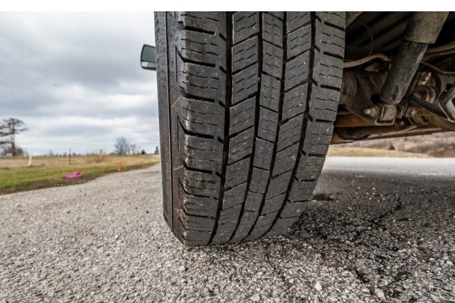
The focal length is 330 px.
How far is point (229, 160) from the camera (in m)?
0.579
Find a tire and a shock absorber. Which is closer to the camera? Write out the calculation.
Tire: at (245, 117), depth ≈ 55.7 cm
Shock absorber: at (411, 54), depth ≈ 66.2 cm
Compare the depths: 55.7 < 66.2
Closer to the camera: tire
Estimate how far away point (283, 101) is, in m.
0.568
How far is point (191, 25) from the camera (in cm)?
50.5
